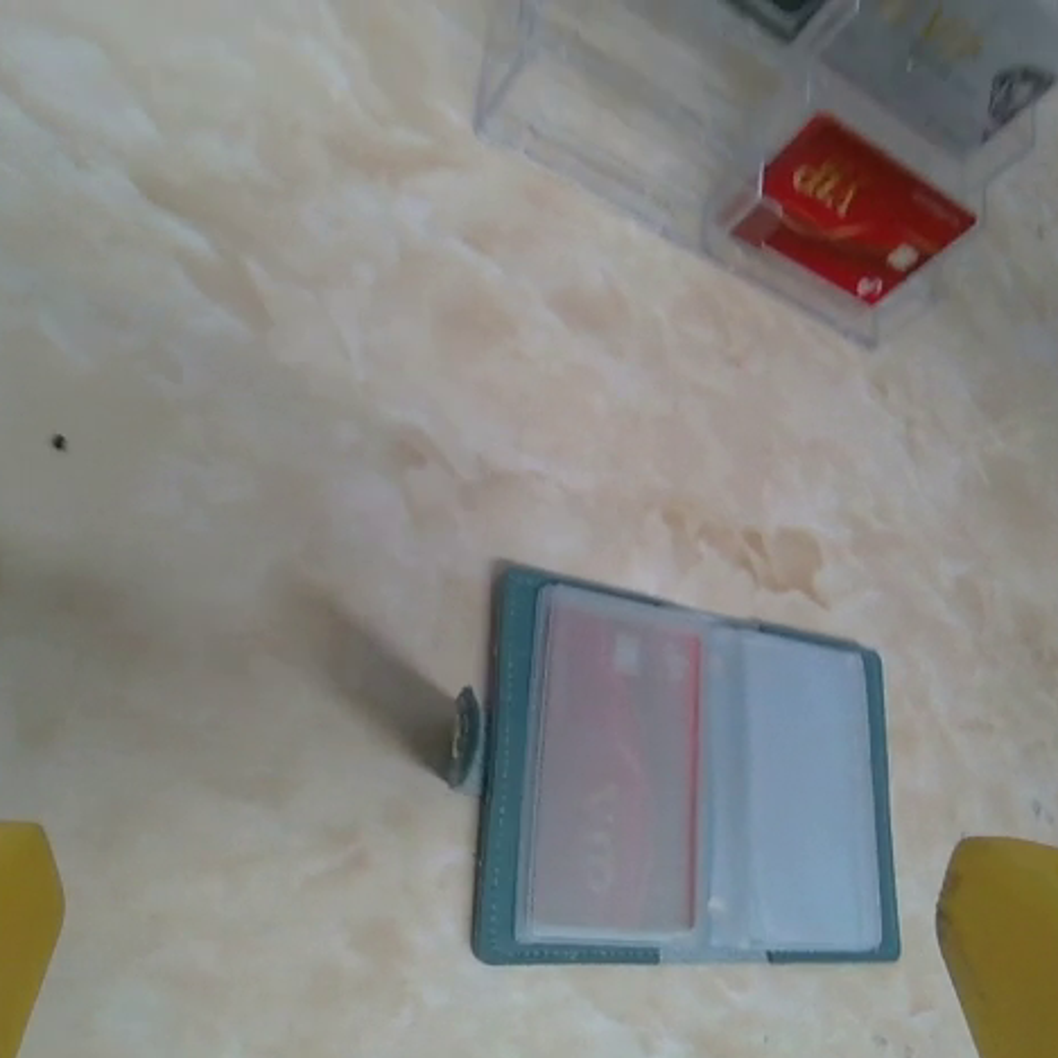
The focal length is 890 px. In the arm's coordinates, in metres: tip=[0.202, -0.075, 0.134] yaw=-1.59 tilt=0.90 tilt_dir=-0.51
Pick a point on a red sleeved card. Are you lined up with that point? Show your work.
Red sleeved card: pixel (618, 781)
Where the gripper would land, going straight down: (206, 851)
Gap right in the image ≈ 0.108 m
Gap up in the image ≈ 0.019 m
Image right, in the arm's axes = (cos(yaw), sin(yaw)) = (cos(-1.59), sin(-1.59)) = (-0.019, -1.000)
Image up, in the arm's axes = (-sin(yaw), cos(yaw)) = (1.000, -0.019)
Move = gap right × image right + gap up × image up = 0.108 × (-0.019, -1.000) + 0.019 × (1.000, -0.019) = (0.017, -0.108) m
Target = tip + move = (0.202, -0.075) + (0.017, -0.108) = (0.219, -0.183) m
Length of the move = √(0.017² + (-0.108)²) = 0.109 m
Lined up (within 0.02 m)? 0.109 ≥ 0.02, so no
